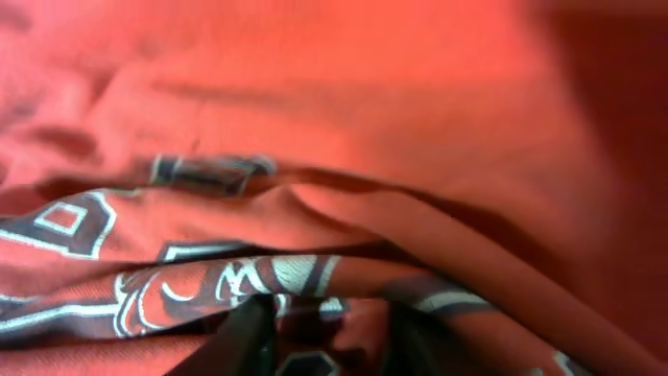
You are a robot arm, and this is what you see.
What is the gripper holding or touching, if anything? Its dark fingers are right at the folded fabric, but it's too blurry to tell whether they are gripping it.
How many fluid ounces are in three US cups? 24 fluid ounces
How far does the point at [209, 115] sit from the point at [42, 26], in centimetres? Approx. 8.7 cm.
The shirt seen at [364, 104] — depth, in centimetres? Approx. 10.6 cm.
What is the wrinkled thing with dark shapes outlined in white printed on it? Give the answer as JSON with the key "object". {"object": "a piece of printed fabric, possibly a shirt"}
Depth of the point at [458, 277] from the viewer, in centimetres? Approx. 8.3 cm.
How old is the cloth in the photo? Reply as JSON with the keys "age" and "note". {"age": null, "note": "The photo can't show how old the cloth is."}
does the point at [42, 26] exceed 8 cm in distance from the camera Yes.
